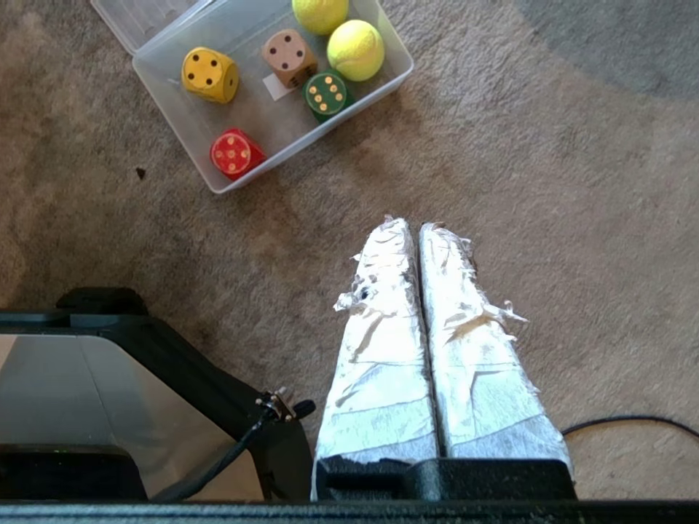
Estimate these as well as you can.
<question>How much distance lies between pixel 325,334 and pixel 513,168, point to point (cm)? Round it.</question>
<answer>33</answer>
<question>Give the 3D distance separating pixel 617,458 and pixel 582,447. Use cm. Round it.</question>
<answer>5</answer>
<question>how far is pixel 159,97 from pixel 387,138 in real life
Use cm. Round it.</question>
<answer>27</answer>
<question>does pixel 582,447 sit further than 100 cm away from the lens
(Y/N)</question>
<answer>N</answer>
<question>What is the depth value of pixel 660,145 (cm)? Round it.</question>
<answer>58</answer>
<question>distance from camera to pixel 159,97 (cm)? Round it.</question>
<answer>55</answer>
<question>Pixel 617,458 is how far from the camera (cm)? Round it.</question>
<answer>62</answer>
